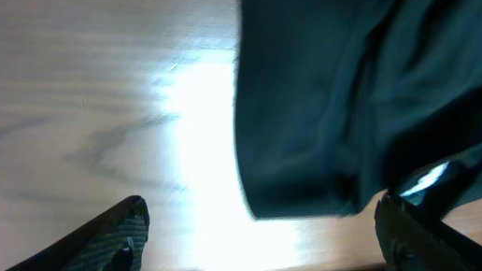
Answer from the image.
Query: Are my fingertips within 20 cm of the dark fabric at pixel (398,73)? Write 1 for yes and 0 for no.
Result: 1
